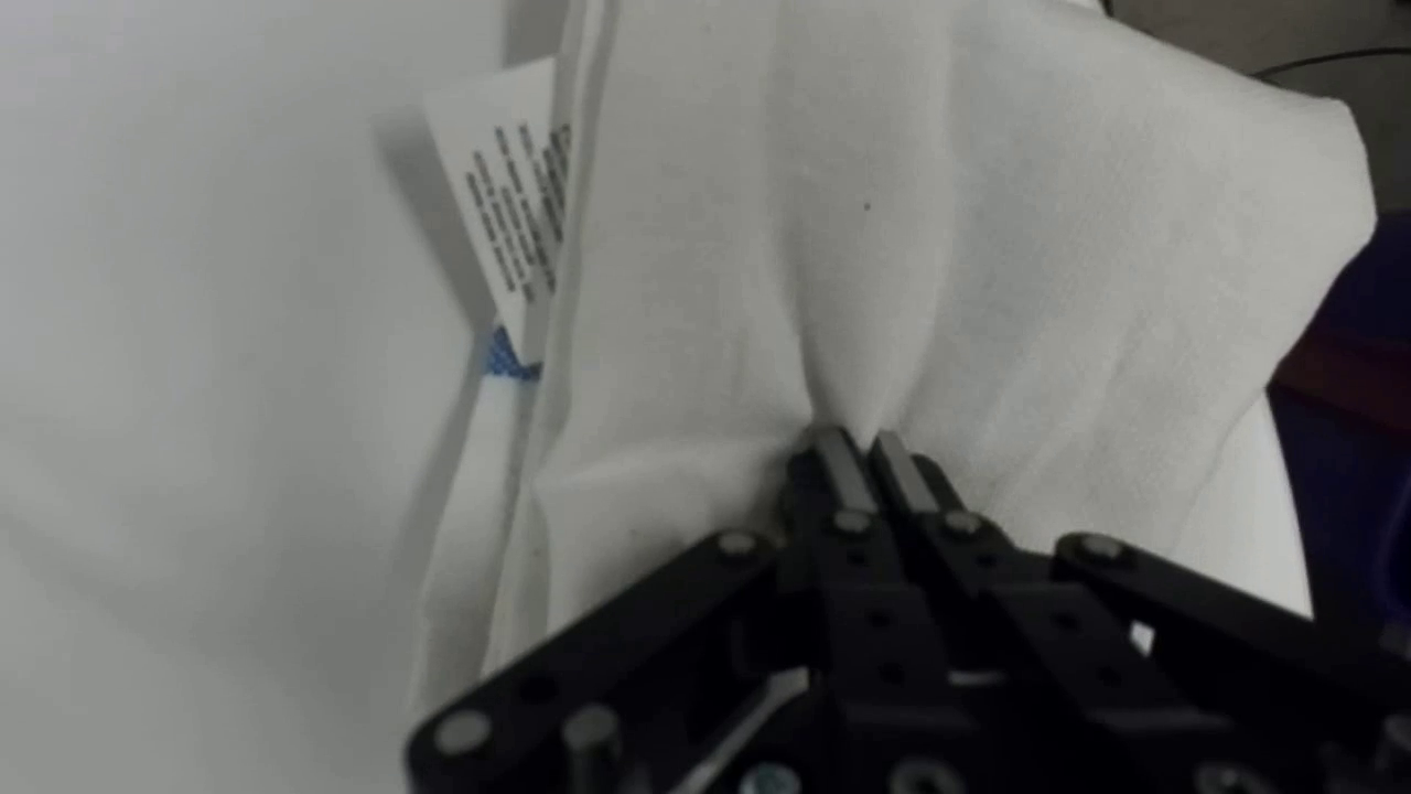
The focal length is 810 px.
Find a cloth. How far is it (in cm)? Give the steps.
Position in the image: (957, 224)
Edges: (550, 335), (1298, 330)
Span in pixels = √((1298 − 550)² + (335 − 330)²) = 748 px
Physical span ≈ 15.7 cm
Depth = focal length × physical span ÷ span in pixels = 810 × 15.7 ÷ 748 = 17.0 cm
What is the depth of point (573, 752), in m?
0.085
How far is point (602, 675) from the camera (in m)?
0.093
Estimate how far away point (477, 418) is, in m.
0.168
